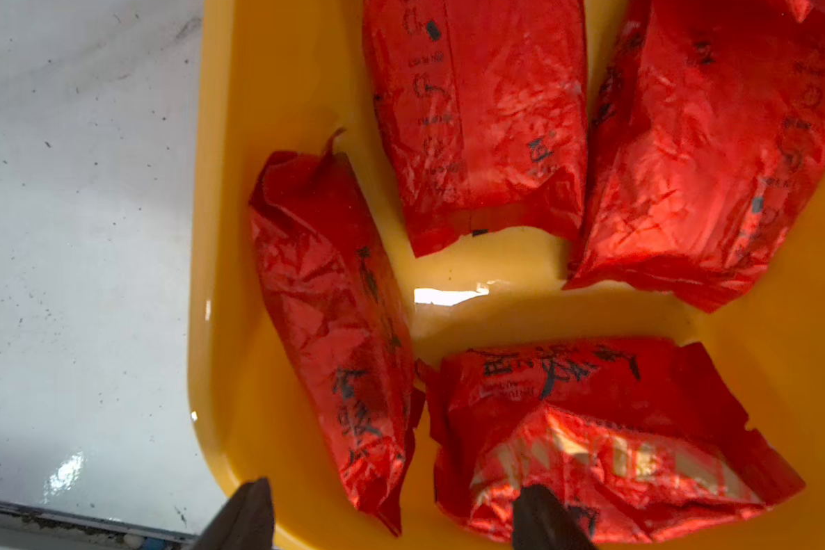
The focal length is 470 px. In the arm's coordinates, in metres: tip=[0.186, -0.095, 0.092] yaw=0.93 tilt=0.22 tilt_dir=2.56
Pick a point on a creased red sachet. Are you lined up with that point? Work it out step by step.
Creased red sachet: pixel (323, 266)
Spot straight below the gripper: (399, 440)
Gap right in the picture: about -0.016 m
Gap up in the picture: about 0.044 m
Picture right, in the arm's axes = (cos(yaw), sin(yaw)) = (cos(0.93), sin(0.93)) = (0.598, 0.802)
Picture up, in the arm's axes = (-sin(yaw), cos(yaw)) = (-0.802, 0.598)
Move = gap right * picture right + gap up * picture up = -0.016 * (0.598, 0.802) + 0.044 * (-0.802, 0.598) = (-0.045, 0.013) m
Goal = tip + move = (0.186, -0.095) + (-0.045, 0.013) = (0.141, -0.082) m
Distance to move = sqrt((-0.045)^2 + 0.013^2) = 0.047 m
Lined up (within 0.02 m)? 0.047 >= 0.02, so no
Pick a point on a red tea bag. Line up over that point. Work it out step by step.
Red tea bag: pixel (713, 127)
Spot straight below the gripper: (399, 440)
Gap right in the picture: about 0.083 m
Gap up in the picture: about 0.071 m
Picture right, in the arm's axes = (cos(yaw), sin(yaw)) = (cos(0.93), sin(0.93)) = (0.598, 0.802)
Picture up, in the arm's axes = (-sin(yaw), cos(yaw)) = (-0.802, 0.598)
Move = gap right * picture right + gap up * picture up = 0.083 * (0.598, 0.802) + 0.071 * (-0.802, 0.598) = (-0.007, 0.109) m
Goal = tip + move = (0.186, -0.095) + (-0.007, 0.109) = (0.179, 0.014) m
Distance to move = sqrt((-0.007)^2 + 0.109^2) = 0.109 m
Lined up to begin with (within 0.02 m)? 0.109 >= 0.02, so no
